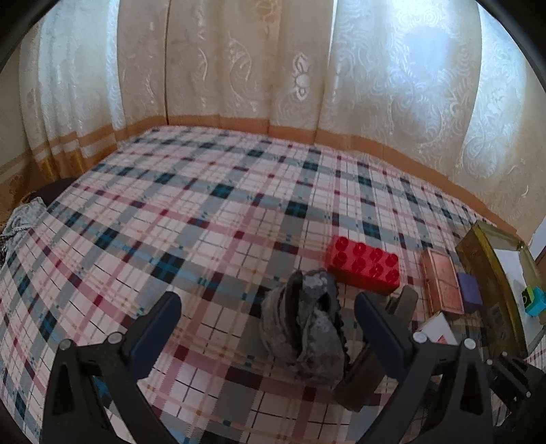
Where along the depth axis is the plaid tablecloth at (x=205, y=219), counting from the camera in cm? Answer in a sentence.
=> The depth at the plaid tablecloth at (x=205, y=219) is 19.2 cm.
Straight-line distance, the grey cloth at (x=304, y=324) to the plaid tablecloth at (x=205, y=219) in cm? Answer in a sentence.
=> Measured point to point, the grey cloth at (x=304, y=324) and the plaid tablecloth at (x=205, y=219) are 13.5 cm apart.
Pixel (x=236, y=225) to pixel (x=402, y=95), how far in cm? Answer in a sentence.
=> Pixel (x=236, y=225) and pixel (x=402, y=95) sit about 34.7 cm from each other.
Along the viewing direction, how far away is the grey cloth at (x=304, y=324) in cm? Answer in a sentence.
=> By my estimate, the grey cloth at (x=304, y=324) is 10.1 cm from the camera.
